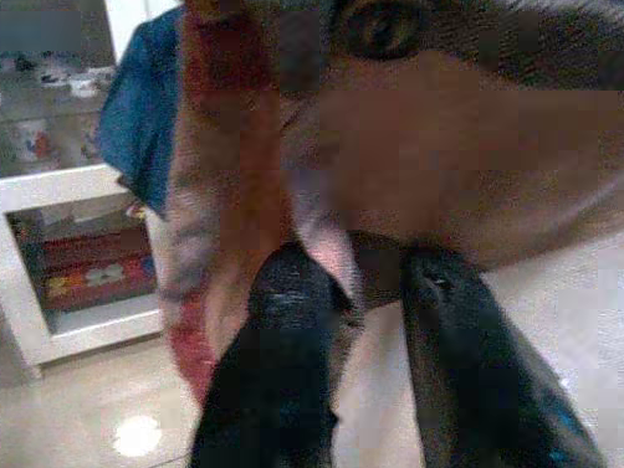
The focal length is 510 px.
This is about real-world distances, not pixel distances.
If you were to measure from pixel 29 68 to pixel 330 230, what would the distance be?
97.7 cm

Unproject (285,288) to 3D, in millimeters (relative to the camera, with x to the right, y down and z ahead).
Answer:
(-4, 8, 71)

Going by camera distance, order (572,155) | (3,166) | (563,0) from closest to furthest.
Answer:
(563,0) < (572,155) < (3,166)

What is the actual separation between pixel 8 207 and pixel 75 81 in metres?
0.249

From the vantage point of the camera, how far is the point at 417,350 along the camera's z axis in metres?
0.077

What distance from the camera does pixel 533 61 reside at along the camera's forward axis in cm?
6.0

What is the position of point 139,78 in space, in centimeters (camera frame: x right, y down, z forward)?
(-19.8, -17.9, 57.8)

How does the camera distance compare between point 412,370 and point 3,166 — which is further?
point 3,166

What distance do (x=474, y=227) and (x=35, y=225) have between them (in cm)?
101.2

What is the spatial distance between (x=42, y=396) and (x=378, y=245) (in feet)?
3.669

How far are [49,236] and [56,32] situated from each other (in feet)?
1.235

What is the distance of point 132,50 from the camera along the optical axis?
0.579 meters

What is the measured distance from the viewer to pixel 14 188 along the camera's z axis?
854 millimetres

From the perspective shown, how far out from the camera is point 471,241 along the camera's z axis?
92 mm

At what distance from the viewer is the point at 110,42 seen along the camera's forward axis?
83.0 centimetres

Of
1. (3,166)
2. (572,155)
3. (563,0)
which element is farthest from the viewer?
(3,166)

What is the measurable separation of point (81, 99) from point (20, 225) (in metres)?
0.253

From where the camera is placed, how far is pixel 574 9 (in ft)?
0.182

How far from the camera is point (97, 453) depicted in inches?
36.26

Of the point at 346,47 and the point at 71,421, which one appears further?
the point at 71,421

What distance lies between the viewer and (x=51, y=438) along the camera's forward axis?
940 millimetres

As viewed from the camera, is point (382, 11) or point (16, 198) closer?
point (382, 11)

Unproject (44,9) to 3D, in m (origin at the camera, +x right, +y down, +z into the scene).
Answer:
(-0.414, -0.348, 0.776)
